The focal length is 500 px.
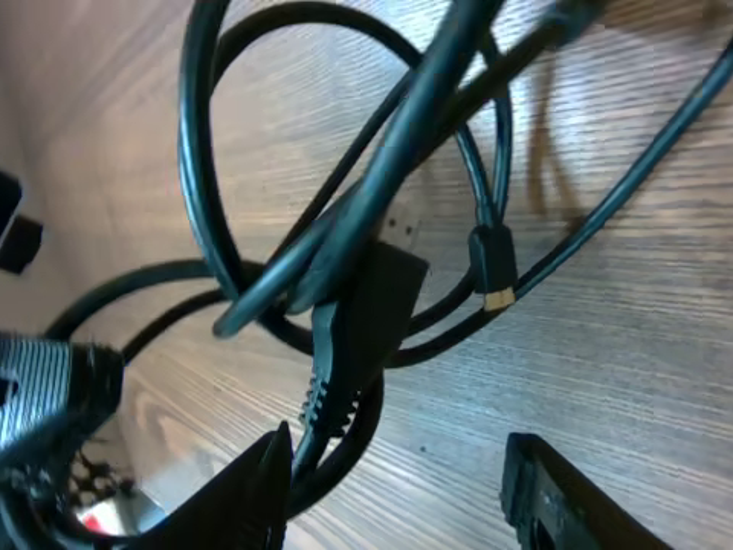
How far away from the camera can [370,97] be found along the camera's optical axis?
216mm

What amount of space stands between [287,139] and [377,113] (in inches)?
2.94

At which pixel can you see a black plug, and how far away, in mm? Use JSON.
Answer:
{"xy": [361, 329], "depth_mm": 98}

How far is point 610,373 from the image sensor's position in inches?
6.70

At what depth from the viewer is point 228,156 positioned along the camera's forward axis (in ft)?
1.033

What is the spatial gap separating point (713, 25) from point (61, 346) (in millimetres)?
180

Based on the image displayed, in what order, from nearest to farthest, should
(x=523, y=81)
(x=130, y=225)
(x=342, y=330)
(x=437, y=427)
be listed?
1. (x=342, y=330)
2. (x=523, y=81)
3. (x=437, y=427)
4. (x=130, y=225)

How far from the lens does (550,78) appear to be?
0.157 metres

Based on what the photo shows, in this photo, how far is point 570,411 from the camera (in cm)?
18.7

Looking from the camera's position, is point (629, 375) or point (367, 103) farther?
point (367, 103)

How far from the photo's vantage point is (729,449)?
14.7 cm

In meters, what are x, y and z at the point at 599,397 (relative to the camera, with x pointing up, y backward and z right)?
(-0.045, -0.176, 0.086)

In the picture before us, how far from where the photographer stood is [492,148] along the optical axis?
0.587 feet

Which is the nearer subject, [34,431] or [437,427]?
[34,431]

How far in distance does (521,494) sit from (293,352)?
0.825 feet

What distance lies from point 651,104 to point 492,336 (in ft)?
0.346

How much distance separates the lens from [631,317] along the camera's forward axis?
159mm

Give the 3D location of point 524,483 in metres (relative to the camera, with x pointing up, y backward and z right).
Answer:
(-0.036, -0.084, 0.028)
